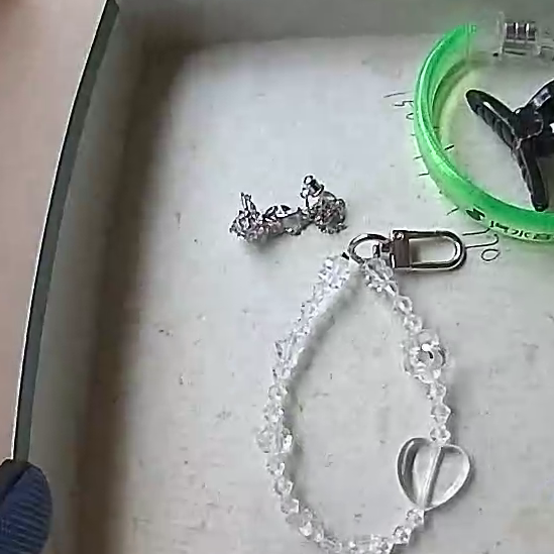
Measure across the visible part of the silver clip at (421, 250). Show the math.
Actual size ≈ 3.4 cm
Endpoints: (348, 249), (466, 251)
Size in the image = sqrt((466 - 348)^2 + (251 - 249)^2) = 118 px
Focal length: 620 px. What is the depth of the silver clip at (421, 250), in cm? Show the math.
Depth = focal length * actual size / size in the image = 620 * 3.4 / 118 = 17.9 cm
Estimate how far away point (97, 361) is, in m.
0.189
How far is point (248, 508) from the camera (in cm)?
16.9
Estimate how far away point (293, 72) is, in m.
0.203
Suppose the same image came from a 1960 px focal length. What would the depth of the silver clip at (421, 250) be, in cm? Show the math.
Depth = focal length * actual size / size in the image = 1960 * 3.4 / 118 = 56.5 cm
